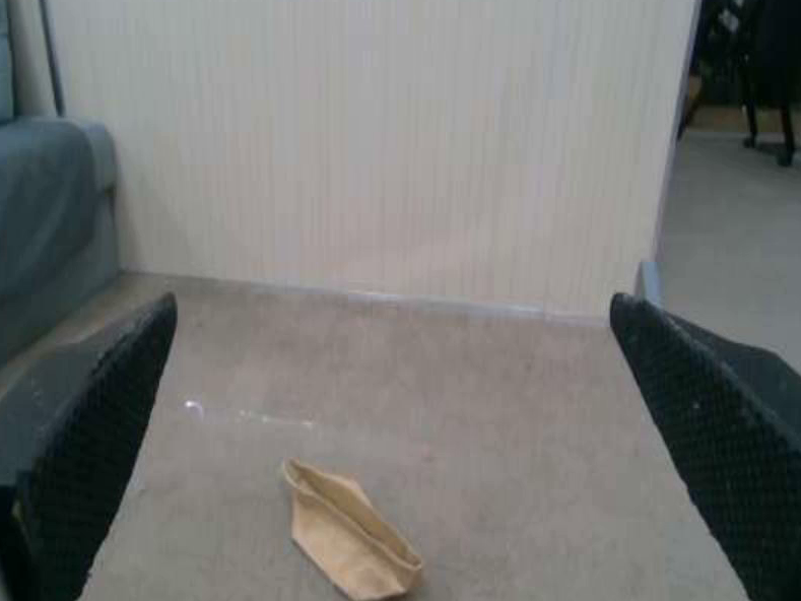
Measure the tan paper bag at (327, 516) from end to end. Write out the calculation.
Physical size ~ 21.0 cm
Edge pixels: (283, 467), (401, 597)
Size in pixels = sqrt((401 - 283)**2 + (597 - 467)**2) = 176 px
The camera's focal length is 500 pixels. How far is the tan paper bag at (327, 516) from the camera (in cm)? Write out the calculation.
Depth = focal length * physical size / size in pixels = 500 * 21.0 / 176 = 59.7 cm
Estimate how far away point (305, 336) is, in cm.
100.2
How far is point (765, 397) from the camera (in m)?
0.08
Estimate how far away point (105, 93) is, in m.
1.14
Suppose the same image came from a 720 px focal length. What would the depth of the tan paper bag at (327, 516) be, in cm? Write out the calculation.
Depth = focal length * physical size / size in pixels = 720 * 21.0 / 176 = 85.9 cm
